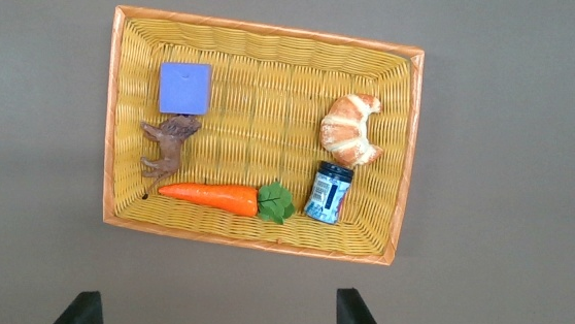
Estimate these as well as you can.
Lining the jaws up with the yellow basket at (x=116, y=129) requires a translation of 0.15 m left and 0.05 m up.
